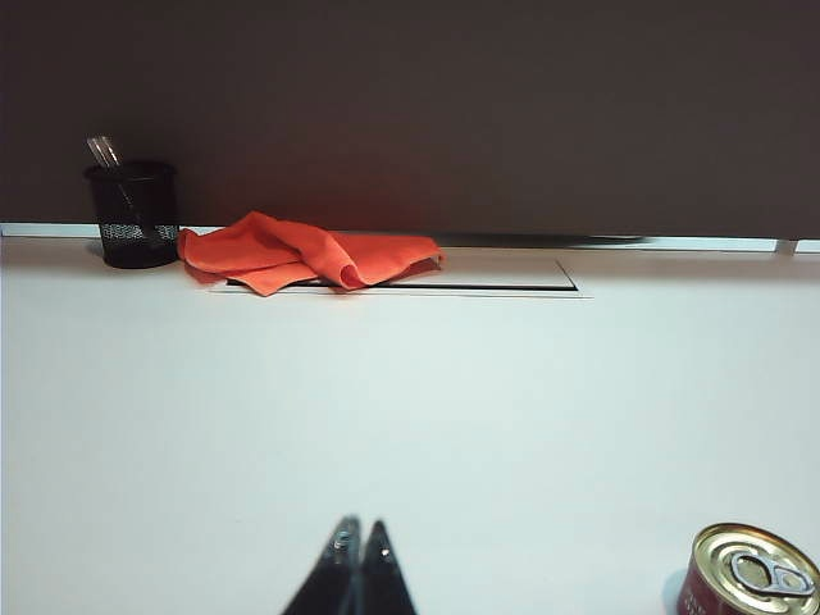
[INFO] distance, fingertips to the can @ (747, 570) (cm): 23.3
